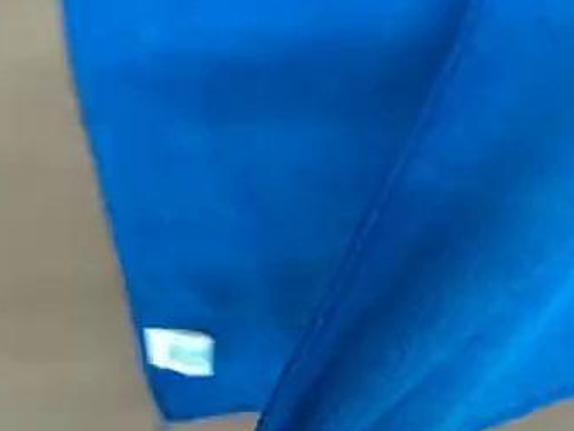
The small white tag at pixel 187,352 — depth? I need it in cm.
Approximately 34.8 cm.
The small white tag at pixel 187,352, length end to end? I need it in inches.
About 1.4 in, I think.
